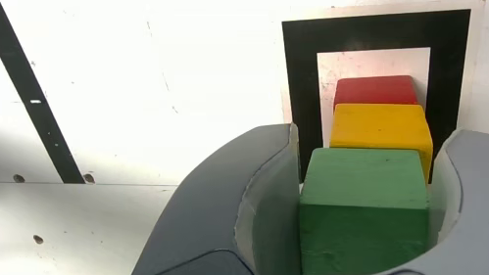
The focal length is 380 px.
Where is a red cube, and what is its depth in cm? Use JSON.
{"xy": [375, 90], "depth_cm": 20.2}
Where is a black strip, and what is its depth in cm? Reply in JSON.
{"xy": [25, 85], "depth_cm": 25.7}
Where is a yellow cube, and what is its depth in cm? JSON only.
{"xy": [380, 128], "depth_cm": 15.9}
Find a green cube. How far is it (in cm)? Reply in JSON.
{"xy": [364, 206], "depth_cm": 11.3}
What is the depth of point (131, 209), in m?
0.303
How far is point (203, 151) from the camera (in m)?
0.262
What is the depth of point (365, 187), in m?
0.121
